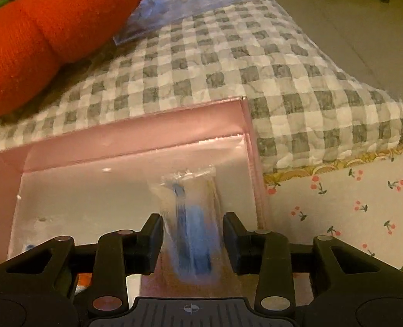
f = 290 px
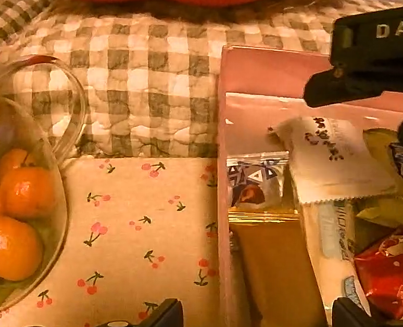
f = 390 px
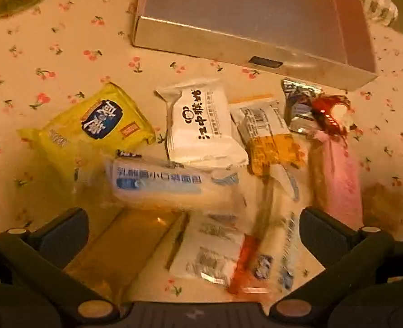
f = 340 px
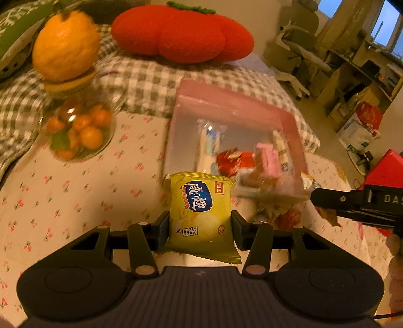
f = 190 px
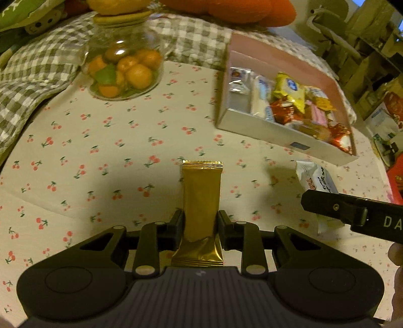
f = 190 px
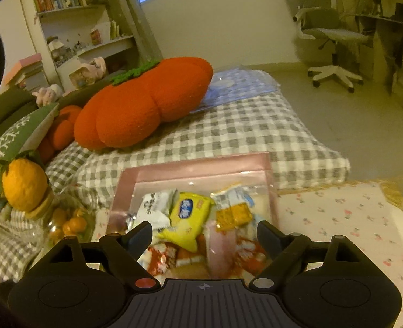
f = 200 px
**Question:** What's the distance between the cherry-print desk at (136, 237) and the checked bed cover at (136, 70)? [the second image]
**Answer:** 4.8 in

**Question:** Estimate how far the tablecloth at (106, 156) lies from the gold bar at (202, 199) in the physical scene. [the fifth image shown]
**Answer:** 4.9 in

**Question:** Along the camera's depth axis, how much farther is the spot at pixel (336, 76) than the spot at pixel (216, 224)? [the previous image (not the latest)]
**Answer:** 49.4 in

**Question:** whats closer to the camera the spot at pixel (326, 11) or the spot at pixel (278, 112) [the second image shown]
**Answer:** the spot at pixel (278, 112)

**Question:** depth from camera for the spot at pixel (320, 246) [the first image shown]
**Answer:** 3.3 in

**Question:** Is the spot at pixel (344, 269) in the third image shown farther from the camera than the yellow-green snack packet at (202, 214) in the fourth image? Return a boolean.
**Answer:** false

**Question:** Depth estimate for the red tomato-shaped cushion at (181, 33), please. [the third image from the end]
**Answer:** 11.0 in

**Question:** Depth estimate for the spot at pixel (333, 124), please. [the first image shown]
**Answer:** 9.1 in

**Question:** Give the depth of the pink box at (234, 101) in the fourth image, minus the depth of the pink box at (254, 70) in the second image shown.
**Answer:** 3.4 in

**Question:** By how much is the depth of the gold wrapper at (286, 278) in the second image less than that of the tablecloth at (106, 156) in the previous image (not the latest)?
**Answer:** 1.2 in

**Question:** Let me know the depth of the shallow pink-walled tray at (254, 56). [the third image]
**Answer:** 11.6 in

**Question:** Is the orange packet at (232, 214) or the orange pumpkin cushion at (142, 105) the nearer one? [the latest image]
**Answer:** the orange packet

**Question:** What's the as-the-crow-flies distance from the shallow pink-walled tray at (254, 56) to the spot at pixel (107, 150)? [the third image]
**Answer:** 6.3 in

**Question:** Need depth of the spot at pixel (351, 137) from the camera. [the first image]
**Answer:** 9.2 in

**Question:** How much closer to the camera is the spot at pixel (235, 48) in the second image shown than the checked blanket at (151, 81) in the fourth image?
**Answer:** 2.9 in

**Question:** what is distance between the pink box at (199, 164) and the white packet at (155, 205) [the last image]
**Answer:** 3.8 in

